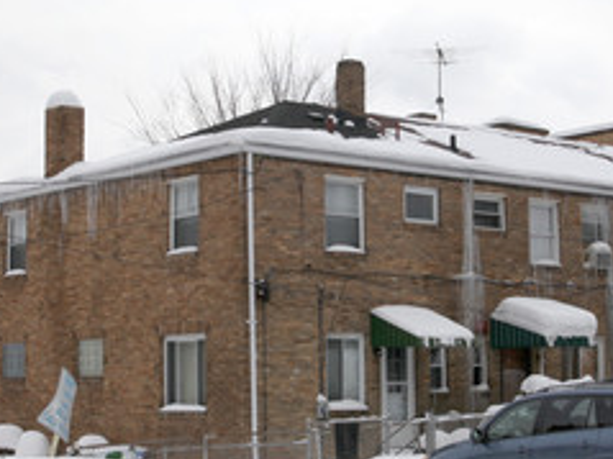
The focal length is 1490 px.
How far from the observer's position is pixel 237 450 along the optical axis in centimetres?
2698

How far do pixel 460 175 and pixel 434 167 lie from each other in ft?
2.80

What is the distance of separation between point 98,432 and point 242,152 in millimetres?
7036

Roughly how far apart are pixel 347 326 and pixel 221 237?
9.82ft

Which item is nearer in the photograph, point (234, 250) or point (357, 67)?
point (234, 250)

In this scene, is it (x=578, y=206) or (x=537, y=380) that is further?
(x=578, y=206)

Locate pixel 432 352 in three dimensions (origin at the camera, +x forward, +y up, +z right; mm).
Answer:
(30132, -2483, 2536)

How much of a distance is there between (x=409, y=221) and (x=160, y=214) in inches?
197

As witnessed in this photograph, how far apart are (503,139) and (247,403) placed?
1304 centimetres

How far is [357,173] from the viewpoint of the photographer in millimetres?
29437

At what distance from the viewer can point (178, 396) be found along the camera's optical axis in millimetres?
29193

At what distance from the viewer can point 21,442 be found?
31.6 metres

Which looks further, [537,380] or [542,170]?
[542,170]

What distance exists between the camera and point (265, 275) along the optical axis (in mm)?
27548

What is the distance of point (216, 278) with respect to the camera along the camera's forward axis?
1110 inches

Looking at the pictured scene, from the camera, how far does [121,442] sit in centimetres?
3020

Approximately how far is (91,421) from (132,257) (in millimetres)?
3609

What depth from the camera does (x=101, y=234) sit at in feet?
102

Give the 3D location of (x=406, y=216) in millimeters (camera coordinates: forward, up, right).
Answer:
(30244, 260, 2027)

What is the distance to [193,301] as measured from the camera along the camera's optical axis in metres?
28.7

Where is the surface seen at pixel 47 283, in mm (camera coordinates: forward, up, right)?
(32668, -1175, -5650)
